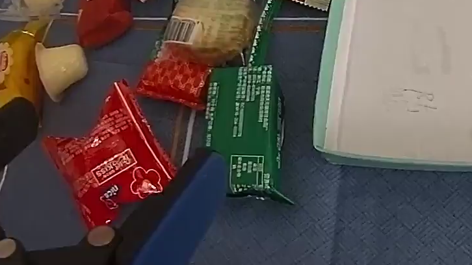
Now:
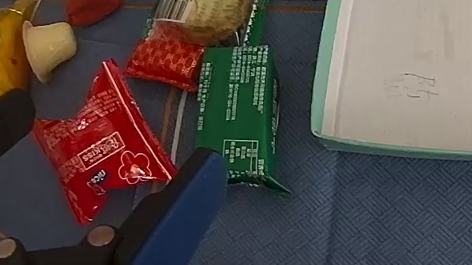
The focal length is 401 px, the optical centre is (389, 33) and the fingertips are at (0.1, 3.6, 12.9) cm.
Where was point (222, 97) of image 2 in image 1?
[229, 115]
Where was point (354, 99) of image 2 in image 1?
[355, 114]
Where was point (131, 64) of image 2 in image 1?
[141, 84]
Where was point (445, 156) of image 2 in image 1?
[443, 167]
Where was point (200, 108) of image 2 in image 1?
[208, 125]
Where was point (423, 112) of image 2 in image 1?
[422, 125]
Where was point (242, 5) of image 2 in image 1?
[247, 27]
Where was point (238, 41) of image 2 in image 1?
[244, 62]
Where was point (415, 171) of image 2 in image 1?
[415, 183]
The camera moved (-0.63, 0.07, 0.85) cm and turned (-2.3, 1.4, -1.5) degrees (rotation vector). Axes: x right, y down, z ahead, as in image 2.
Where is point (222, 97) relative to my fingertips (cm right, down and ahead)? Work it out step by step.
Match in image 1: (229, 115)
Lens distortion: too large to triangulate
Estimated depth ≈ 18.6 cm
Right of the camera ≈ -8.3 cm
Down from the camera ≈ 3.2 cm
Offset = (right, down, depth) − fingertips = (-8.3, 3.2, 18.6) − (0.1, 3.6, 12.9) = (-8.4, -0.4, 5.7) cm
Between the fingers? no
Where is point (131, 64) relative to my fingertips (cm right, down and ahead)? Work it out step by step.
Match in image 1: (141, 84)
Lens distortion: too large to triangulate
Estimated depth ≈ 21.6 cm
Right of the camera ≈ -16.4 cm
Down from the camera ≈ 2.0 cm
Offset = (right, down, depth) − fingertips = (-16.4, 2.0, 21.6) − (0.1, 3.6, 12.9) = (-16.5, -1.6, 8.7) cm
Between the fingers? no
